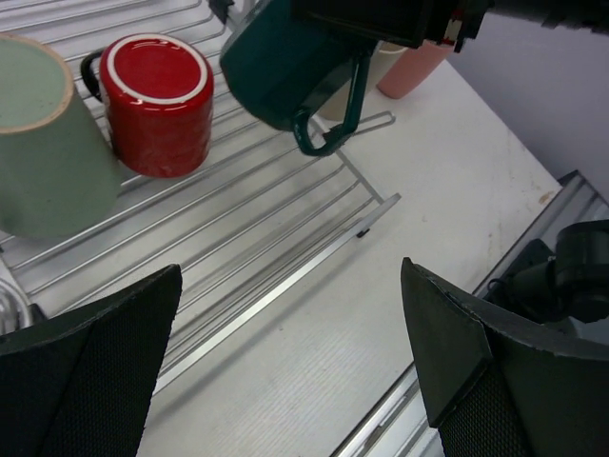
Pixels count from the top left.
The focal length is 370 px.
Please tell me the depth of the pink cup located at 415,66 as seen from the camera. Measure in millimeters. About 487mm from the camera.
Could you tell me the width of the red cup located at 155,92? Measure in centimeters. Close to 8.8cm.
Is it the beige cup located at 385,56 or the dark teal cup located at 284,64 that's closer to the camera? the dark teal cup
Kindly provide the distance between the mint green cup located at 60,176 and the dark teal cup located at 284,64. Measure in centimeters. It comes to 16.4cm.
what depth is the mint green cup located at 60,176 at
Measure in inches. About 9.6in from the camera.
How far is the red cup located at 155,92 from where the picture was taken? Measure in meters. It's about 0.265m away.
